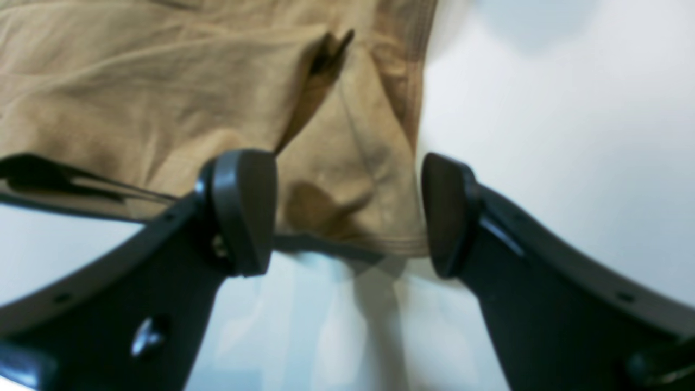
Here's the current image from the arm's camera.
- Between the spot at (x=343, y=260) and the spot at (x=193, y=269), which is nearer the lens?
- The spot at (x=193, y=269)
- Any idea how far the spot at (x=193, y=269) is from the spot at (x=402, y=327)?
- 11.1 centimeters
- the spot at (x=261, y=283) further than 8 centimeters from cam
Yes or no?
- Yes
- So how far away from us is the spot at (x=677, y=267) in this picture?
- 14.9 centimeters
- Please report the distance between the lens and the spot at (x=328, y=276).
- 14.8 centimeters
